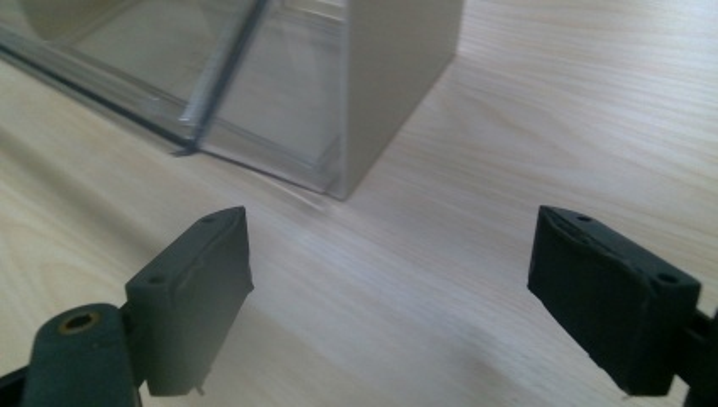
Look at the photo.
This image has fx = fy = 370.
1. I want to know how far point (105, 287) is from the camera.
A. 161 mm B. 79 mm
A. 161 mm
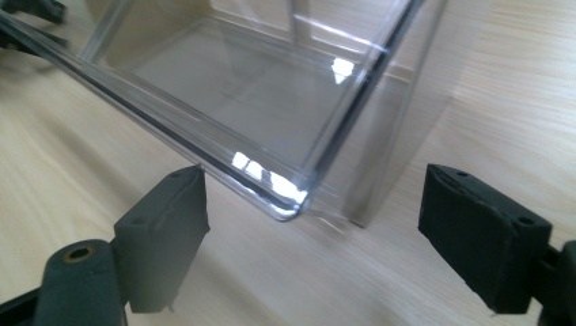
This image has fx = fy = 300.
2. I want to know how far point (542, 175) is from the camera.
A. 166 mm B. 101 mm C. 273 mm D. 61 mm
A. 166 mm
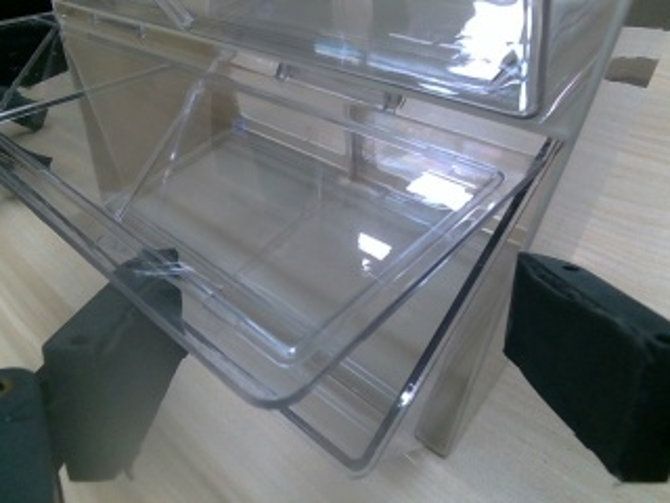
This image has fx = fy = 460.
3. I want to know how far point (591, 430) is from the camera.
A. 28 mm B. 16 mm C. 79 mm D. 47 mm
C. 79 mm
